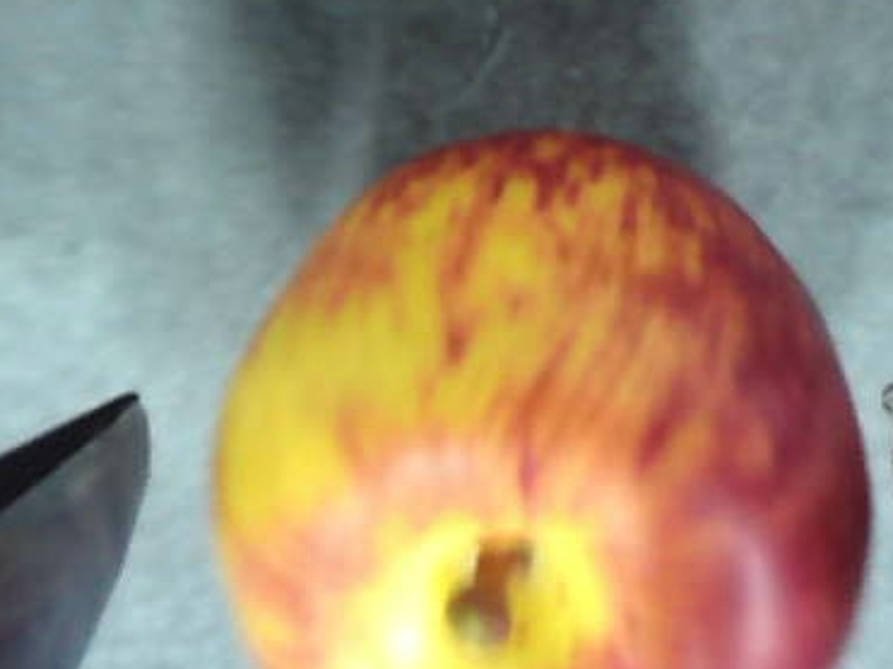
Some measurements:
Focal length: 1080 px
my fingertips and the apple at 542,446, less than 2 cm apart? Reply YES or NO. NO.
